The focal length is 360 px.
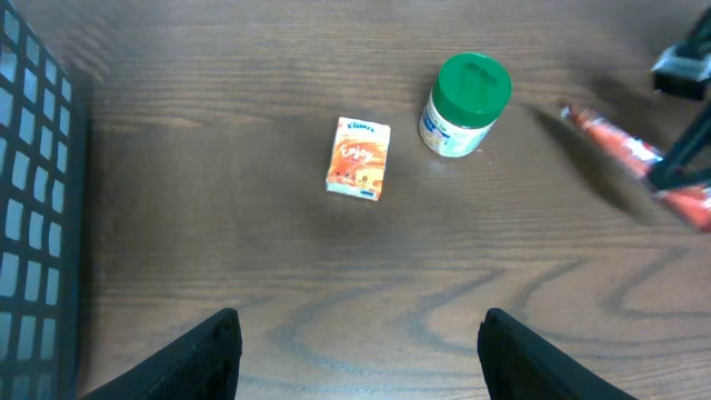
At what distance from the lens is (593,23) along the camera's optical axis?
466 millimetres

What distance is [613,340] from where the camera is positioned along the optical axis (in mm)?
320

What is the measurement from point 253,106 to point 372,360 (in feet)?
0.92

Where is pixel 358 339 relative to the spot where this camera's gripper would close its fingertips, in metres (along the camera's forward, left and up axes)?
(0.214, -0.001, -0.085)

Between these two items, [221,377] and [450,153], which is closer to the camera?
[221,377]

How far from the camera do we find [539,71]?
43.1cm

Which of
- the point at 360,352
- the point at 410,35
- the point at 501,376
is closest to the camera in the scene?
the point at 501,376

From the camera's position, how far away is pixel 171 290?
12.37 inches

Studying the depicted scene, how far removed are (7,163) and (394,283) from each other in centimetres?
29.5

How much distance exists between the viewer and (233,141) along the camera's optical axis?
1.220 ft

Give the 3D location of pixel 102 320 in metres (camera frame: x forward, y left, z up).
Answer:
(0.302, 0.217, -0.101)

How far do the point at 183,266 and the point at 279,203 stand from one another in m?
0.10

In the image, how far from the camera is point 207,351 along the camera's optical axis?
0.248 ft

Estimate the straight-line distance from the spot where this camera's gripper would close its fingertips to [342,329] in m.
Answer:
0.23

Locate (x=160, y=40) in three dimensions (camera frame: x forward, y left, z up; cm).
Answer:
(41.3, 22.9, 18.5)

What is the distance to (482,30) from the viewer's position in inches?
17.74

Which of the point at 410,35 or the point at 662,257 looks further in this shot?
the point at 410,35

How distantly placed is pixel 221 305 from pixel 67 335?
0.365 ft

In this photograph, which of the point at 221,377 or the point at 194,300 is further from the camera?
the point at 194,300

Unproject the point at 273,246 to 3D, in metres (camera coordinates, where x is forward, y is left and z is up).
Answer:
(0.334, 0.078, -0.042)

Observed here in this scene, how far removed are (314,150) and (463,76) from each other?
0.523ft

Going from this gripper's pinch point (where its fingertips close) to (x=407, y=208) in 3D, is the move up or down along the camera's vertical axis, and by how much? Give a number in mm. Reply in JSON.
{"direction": "up", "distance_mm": 26}

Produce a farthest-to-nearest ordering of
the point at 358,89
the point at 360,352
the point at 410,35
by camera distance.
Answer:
the point at 410,35 → the point at 358,89 → the point at 360,352

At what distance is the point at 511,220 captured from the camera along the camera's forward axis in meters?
0.36

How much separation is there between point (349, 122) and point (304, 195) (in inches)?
3.26

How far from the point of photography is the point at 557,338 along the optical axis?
0.32 m

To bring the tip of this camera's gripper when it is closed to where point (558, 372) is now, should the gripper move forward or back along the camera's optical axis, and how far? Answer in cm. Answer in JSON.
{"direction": "back", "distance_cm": 3.4}
